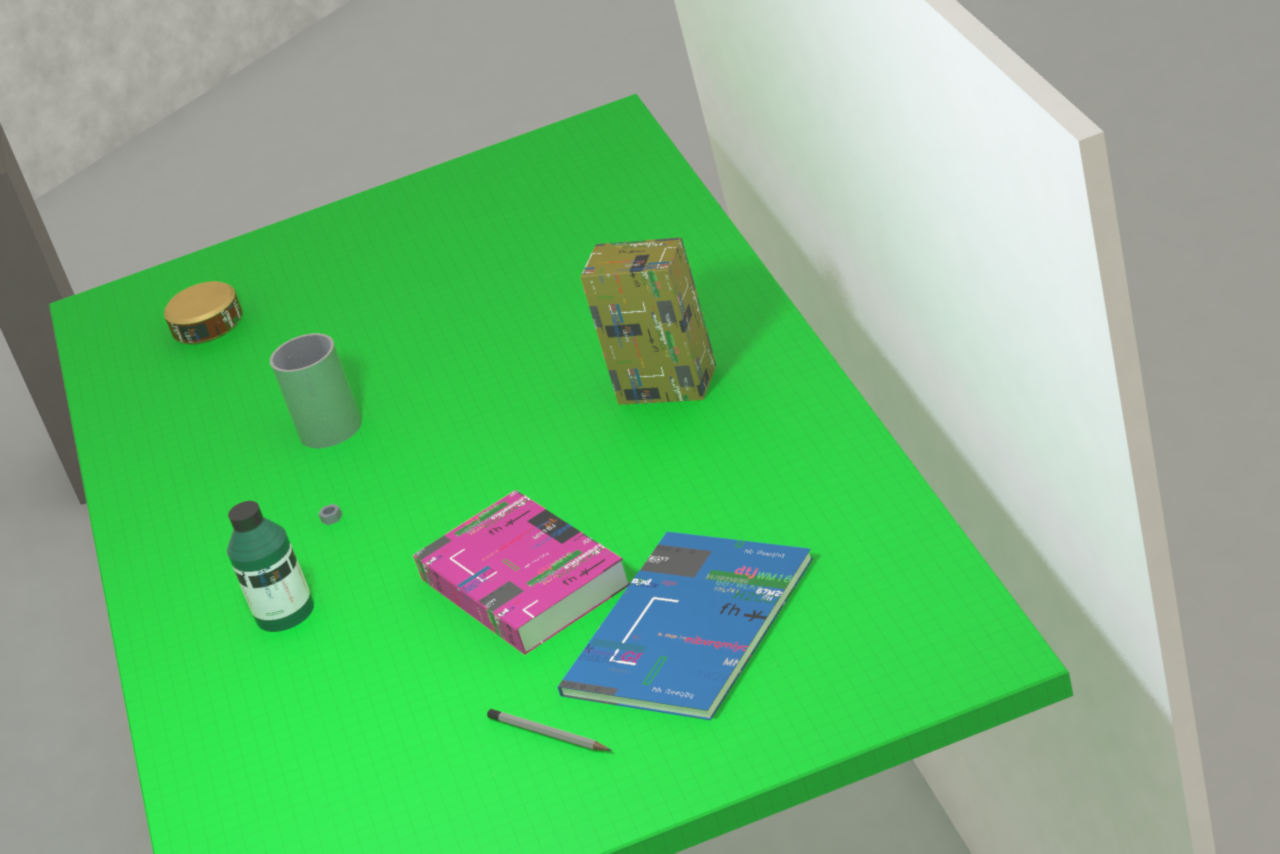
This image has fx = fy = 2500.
Input: Tell me if the can at pixel (x=203, y=313) is farther away than the surface at (x=250, y=683).
Output: yes
Input: What's the depth of the bottle at pixel (x=267, y=569) in this frame?
Output: 2.32m
Input: Depth to the book at pixel (x=521, y=571), please.
Output: 2.29m
